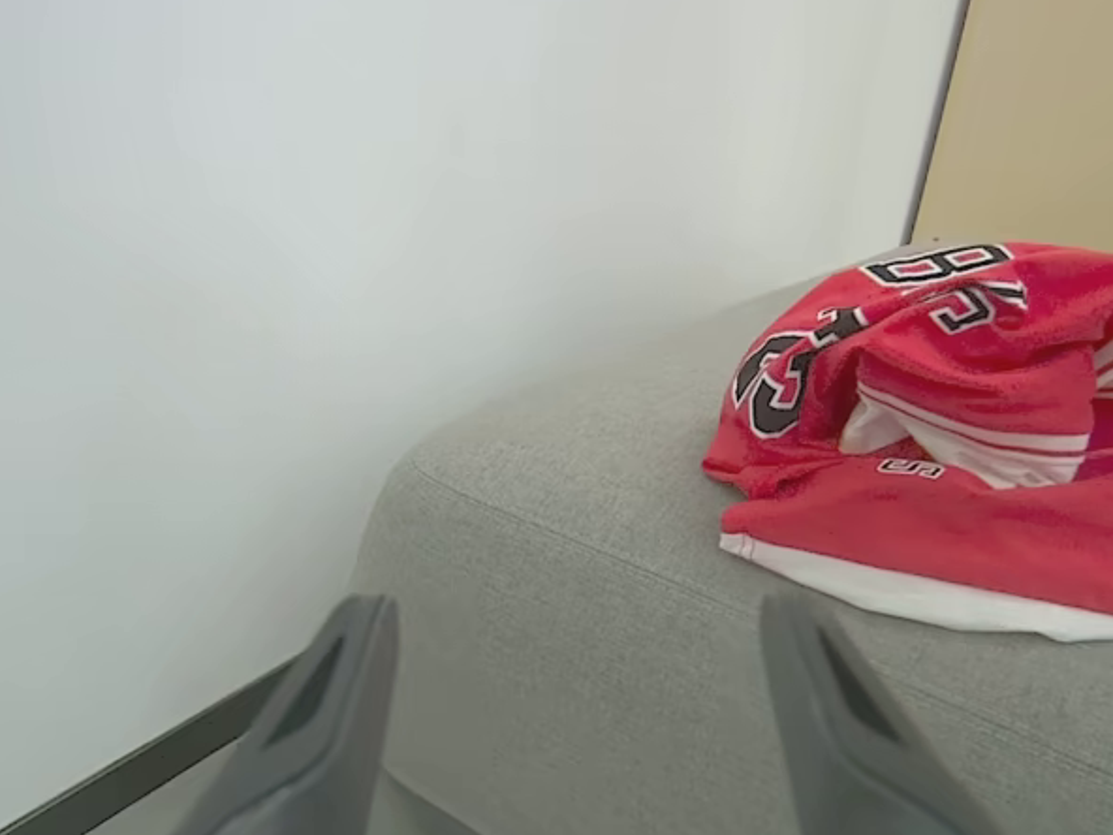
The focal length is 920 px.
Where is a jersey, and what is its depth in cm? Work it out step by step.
Position in the image: (978, 401)
Edges: (969, 245), (974, 629)
Size in pixels = √((974 - 969)² + (629 - 245)²) = 384 px
Actual size ≈ 17.0 cm
Distance from the camera = focal length × actual size / size in pixels = 920 × 17.0 / 384 = 40.7 cm
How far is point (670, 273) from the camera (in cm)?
111.0
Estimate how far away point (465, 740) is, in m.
0.53
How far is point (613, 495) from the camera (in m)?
0.49
